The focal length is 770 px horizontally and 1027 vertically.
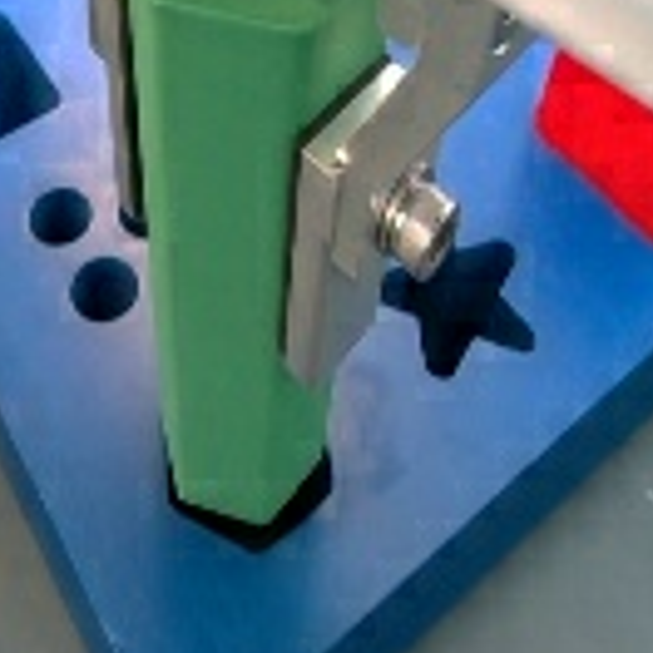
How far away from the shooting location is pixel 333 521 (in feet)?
0.592

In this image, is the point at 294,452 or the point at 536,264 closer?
the point at 294,452

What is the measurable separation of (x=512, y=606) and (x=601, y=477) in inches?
1.92

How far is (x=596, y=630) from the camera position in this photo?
0.231m

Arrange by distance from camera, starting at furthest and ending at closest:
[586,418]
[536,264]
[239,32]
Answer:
[536,264] > [586,418] > [239,32]

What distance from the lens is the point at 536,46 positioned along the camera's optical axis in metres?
0.283

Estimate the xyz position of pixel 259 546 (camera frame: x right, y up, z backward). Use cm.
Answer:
(-1.5, -3.8, -17.4)

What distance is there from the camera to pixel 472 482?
0.628ft

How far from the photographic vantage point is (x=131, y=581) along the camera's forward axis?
0.165 m

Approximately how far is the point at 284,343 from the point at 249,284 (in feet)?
0.045

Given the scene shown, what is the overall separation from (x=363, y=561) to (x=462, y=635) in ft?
0.203

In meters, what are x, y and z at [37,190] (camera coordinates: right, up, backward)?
(-0.086, 0.031, -0.223)

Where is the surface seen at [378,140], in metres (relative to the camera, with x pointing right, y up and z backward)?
(0.007, 0.020, -0.116)

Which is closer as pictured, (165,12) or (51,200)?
(165,12)

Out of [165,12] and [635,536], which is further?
[635,536]

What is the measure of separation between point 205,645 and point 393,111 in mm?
94

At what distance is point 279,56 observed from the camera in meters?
0.110

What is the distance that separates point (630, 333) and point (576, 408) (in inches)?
1.07

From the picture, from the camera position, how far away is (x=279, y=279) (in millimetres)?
134

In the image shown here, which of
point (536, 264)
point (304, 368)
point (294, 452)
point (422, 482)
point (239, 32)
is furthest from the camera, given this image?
point (536, 264)

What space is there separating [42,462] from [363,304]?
0.087 meters

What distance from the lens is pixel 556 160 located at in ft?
0.834

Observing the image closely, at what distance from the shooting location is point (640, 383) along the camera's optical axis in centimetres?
23.2
